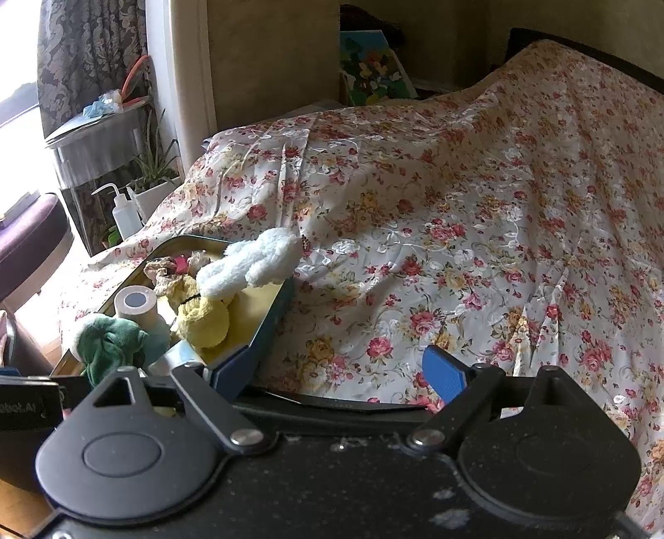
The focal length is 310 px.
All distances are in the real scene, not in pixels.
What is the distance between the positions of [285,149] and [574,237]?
0.470 m

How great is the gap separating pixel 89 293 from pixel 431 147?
0.584m

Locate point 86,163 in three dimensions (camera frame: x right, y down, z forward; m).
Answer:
(-0.664, -0.287, 0.564)

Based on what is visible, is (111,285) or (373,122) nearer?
(111,285)

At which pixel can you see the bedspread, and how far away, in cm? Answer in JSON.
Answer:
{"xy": [456, 228], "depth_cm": 40.7}

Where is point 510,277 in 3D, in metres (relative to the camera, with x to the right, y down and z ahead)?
(0.206, 0.005, 0.336)

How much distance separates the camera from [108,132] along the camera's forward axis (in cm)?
57.2

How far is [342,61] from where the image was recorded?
663 mm

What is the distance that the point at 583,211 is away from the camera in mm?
429

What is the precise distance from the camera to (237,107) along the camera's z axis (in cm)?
52.5

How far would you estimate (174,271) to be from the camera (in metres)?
0.307

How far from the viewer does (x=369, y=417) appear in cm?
21.5

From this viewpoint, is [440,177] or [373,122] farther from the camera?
[373,122]

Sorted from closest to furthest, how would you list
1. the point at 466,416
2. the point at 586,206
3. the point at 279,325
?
the point at 466,416 < the point at 279,325 < the point at 586,206

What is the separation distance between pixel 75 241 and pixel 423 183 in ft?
3.812

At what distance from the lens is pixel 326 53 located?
589mm

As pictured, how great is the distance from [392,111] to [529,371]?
0.541 m

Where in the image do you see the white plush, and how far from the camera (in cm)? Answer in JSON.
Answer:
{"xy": [253, 263], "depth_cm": 28.4}

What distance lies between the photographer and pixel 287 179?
0.390 m
